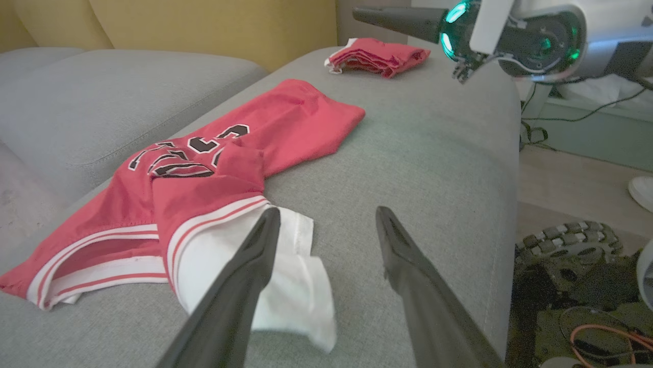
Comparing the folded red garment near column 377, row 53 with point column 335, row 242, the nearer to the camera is point column 335, row 242.
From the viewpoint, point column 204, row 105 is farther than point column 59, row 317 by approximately 15.1 inches.
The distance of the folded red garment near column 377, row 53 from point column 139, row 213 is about 17.8 inches.
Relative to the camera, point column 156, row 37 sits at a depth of 40.1 inches.
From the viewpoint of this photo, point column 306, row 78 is 18.4 inches away.
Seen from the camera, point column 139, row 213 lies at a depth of 9.4 inches.
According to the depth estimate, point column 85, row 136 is 20.6 inches from the camera.
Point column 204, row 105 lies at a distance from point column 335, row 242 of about 20.7 inches.
